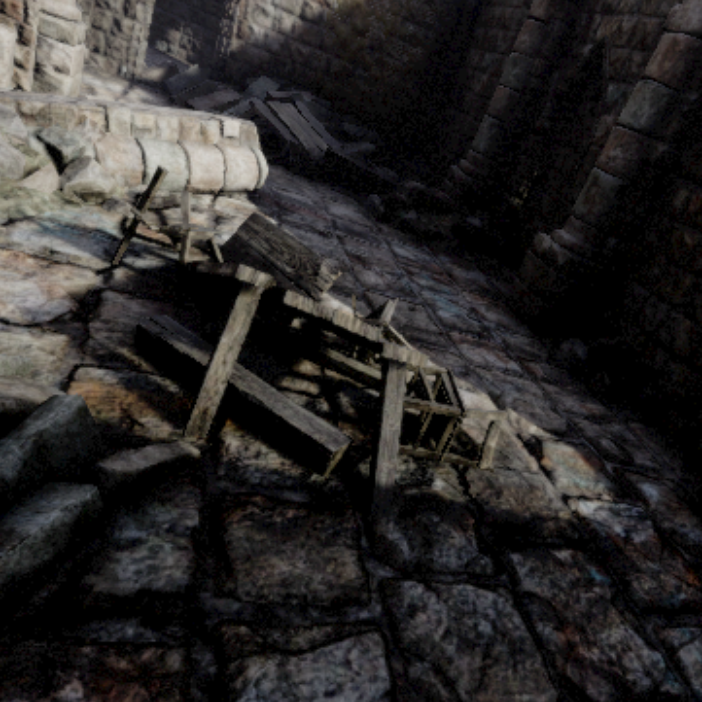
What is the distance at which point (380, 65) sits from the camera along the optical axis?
16634mm

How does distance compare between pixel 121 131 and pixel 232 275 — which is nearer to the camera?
pixel 232 275

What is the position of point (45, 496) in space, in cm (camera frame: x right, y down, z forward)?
(-141, 70, 306)

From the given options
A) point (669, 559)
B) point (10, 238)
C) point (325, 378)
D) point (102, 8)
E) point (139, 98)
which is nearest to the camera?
point (669, 559)

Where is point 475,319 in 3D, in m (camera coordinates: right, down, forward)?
(1.79, -0.41, 8.64)

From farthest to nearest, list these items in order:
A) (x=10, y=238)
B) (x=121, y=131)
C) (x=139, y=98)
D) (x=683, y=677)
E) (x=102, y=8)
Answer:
(x=102, y=8) → (x=139, y=98) → (x=121, y=131) → (x=10, y=238) → (x=683, y=677)

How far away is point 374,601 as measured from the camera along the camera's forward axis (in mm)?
3358

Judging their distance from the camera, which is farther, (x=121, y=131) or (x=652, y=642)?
(x=121, y=131)

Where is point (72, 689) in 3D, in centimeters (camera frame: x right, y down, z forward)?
(-108, 135, 251)

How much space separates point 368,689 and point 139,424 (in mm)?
2215

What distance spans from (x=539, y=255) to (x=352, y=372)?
4899 mm

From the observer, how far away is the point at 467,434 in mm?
5453

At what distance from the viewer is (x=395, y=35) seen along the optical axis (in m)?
16.4

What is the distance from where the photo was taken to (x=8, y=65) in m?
10.3

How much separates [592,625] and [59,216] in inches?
248

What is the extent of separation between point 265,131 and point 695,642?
1293cm

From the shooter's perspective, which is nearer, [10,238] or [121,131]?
[10,238]

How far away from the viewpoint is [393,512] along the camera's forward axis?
162 inches

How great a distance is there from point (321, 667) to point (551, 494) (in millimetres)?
2759

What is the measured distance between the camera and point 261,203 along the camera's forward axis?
33.3ft

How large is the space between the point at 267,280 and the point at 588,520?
311 centimetres

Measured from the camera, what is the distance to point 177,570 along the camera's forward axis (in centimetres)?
317

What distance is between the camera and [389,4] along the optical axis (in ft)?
52.8
